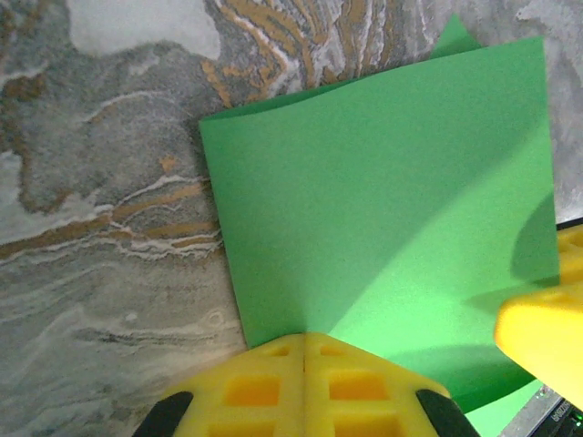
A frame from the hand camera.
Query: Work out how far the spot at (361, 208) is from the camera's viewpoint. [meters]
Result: 0.086 m
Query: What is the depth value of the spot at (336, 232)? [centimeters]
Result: 8.4 cm
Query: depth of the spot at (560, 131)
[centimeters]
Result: 15.2 cm
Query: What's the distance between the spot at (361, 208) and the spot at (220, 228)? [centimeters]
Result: 3.5 cm
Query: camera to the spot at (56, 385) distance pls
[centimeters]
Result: 6.0 cm
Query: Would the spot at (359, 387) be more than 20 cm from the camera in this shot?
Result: no
